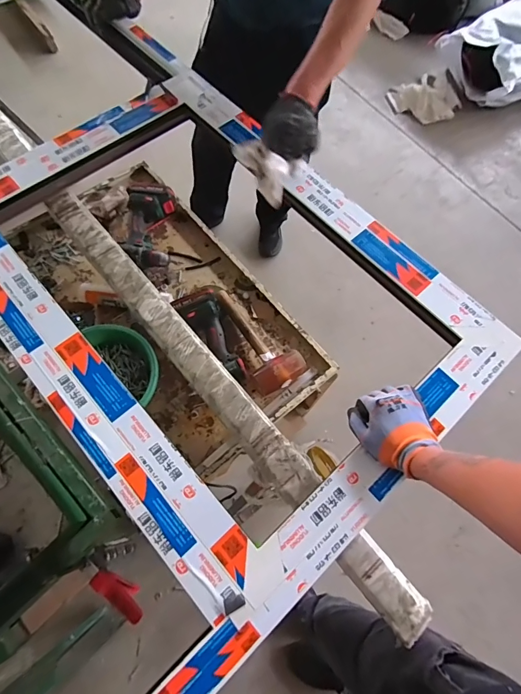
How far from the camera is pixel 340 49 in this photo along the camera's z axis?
71.9cm

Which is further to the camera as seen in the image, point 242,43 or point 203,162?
point 203,162

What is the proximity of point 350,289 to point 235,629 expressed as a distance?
141.0 centimetres

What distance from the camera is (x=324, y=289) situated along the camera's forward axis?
67.61 inches

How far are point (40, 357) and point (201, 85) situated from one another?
2.227ft

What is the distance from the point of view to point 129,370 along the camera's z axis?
0.874m

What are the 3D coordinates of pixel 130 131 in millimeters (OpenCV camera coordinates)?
(-272, -451, 816)

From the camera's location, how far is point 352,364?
1647 mm

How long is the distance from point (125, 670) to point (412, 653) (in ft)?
3.443

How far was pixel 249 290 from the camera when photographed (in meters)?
1.004

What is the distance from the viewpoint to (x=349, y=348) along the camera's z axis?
1.655 meters

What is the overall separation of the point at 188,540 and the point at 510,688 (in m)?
0.437

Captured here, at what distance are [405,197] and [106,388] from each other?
1879 millimetres

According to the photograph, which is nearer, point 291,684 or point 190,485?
point 190,485

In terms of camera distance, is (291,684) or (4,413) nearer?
(4,413)

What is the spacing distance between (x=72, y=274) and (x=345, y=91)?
1.901m

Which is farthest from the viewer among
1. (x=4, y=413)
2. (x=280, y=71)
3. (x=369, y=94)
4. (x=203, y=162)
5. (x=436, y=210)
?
(x=369, y=94)

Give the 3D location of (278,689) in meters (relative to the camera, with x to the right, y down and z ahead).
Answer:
(0.055, 1.072, 1.219)

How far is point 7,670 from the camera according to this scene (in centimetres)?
81.9

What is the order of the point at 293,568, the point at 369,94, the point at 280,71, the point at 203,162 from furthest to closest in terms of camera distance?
the point at 369,94
the point at 203,162
the point at 280,71
the point at 293,568

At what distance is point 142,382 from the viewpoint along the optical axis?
87.0 centimetres

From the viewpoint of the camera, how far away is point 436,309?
671mm

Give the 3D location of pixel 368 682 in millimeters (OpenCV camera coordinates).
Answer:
(171, 530, 616)
